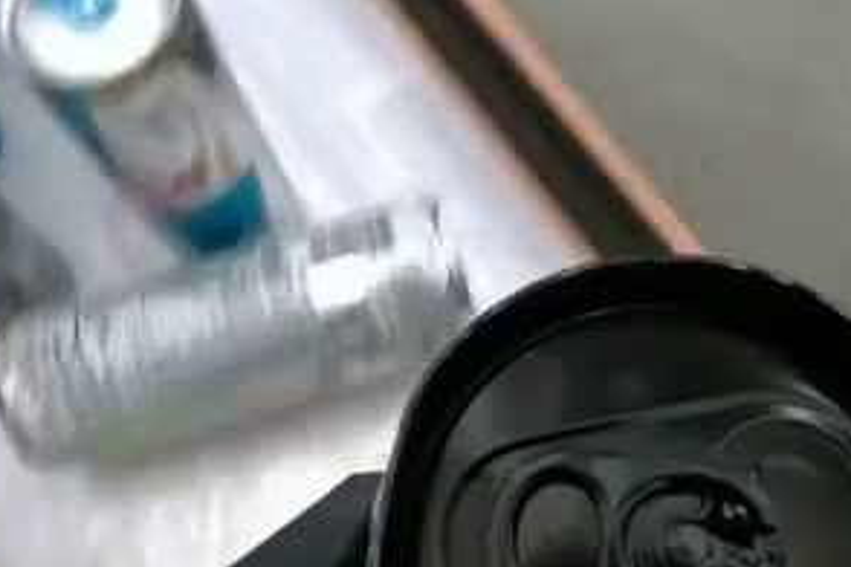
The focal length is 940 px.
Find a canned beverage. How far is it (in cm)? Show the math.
Pixel: (134, 371)
Opposite edges: (207, 264), (252, 417)
Apparent size = √((252 − 207)² + (417 − 264)²) = 159 px
True size ≈ 5.4 cm
Distance = focal length × true size / apparent size = 940 × 5.4 / 159 = 31.9 cm
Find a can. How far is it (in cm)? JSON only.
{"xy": [94, 24], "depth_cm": 25.4}
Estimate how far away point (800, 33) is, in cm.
143.9
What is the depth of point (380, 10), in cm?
42.2
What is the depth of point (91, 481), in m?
0.346
